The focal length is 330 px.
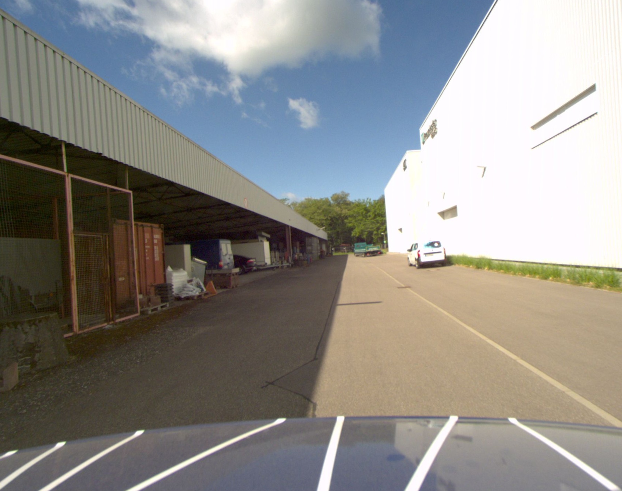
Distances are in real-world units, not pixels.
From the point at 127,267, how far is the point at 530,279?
1316cm

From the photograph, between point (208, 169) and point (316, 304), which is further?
point (208, 169)

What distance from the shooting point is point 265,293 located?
1351cm

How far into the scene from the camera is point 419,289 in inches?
502

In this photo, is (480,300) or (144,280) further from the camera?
(144,280)

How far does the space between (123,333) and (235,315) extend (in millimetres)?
2567

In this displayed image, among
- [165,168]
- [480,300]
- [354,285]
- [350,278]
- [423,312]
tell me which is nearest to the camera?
[423,312]

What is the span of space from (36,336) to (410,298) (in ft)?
30.1

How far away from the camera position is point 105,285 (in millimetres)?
7947

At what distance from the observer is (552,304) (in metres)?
7.61

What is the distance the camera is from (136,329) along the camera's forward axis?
26.4 ft

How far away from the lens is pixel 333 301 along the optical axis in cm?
1066

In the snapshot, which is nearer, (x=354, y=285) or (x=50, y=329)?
(x=50, y=329)

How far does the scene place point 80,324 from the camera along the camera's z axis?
285 inches

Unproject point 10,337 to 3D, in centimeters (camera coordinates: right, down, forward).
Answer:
(-390, 121, 478)

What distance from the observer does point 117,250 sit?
31.2ft

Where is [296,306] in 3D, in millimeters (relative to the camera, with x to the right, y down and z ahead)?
(-376, 1821, 10073)

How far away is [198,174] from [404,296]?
28.4 feet

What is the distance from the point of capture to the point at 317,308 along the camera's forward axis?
9.60m

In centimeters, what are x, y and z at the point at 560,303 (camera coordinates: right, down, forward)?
(615, 142, 766)

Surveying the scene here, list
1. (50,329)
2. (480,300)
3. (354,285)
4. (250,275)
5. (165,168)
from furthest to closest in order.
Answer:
(250,275) > (354,285) > (165,168) > (480,300) > (50,329)

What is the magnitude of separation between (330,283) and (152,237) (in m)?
7.93

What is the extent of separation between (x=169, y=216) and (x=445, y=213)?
24.3 metres
